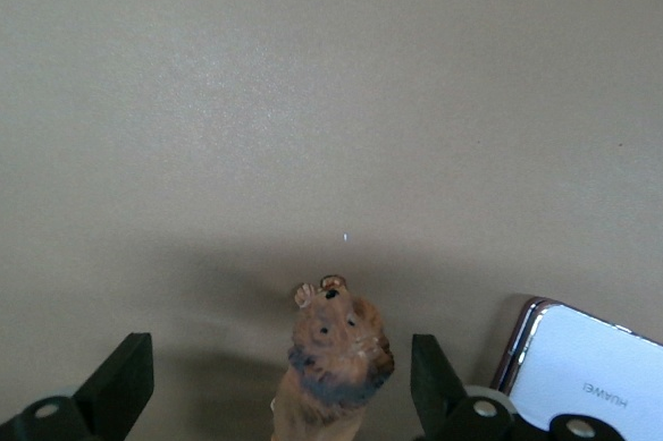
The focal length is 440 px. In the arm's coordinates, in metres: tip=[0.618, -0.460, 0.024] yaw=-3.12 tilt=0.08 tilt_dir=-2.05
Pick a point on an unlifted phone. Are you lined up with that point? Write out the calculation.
Unlifted phone: at (571, 361)
Where the gripper would land: (283, 344)
Offset right in the picture ≈ 0.123 m
Offset up in the picture ≈ -0.019 m
Picture right, in the arm's axes = (cos(yaw), sin(yaw)) = (cos(-3.12), sin(-3.12)) = (-1.000, -0.022)
Picture up, in the arm's axes = (-sin(yaw), cos(yaw)) = (0.022, -1.000)
Move = offset right × picture right + offset up × picture up = 0.123 × (-1.000, -0.022) + (-0.019) × (0.022, -1.000) = (-0.123, 0.016) m
Goal = tip + move = (0.618, -0.460) + (-0.123, 0.016) = (0.495, -0.444) m
Distance to move = √((-0.123)² + 0.016²) = 0.124 m
Lined up (within 0.02 m)? 0.124 ≥ 0.02, so no
